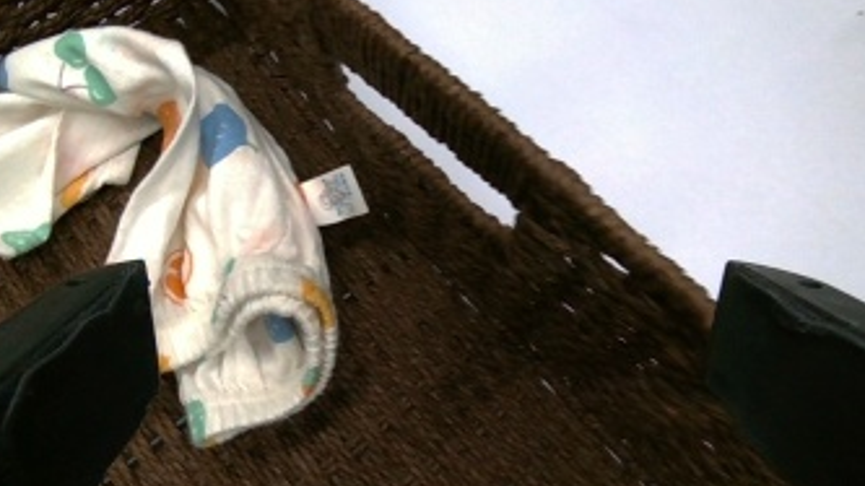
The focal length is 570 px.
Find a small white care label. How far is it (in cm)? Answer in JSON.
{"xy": [331, 193], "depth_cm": 23.2}
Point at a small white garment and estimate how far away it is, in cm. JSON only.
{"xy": [37, 139], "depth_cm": 23.8}
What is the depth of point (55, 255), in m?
0.253
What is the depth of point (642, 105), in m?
0.274
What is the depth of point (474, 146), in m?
0.145
